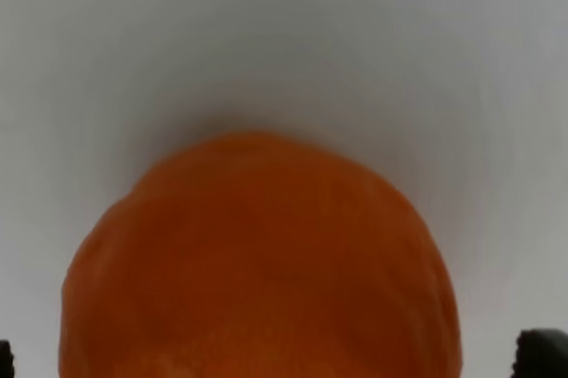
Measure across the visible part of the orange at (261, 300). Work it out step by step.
True size: about 7.4 cm
Endpoints: (63, 300), (454, 300)
Apparent size = 454 - 63 = 391 px
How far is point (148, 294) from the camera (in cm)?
13.0
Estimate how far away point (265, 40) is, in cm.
16.0
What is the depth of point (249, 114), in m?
0.165
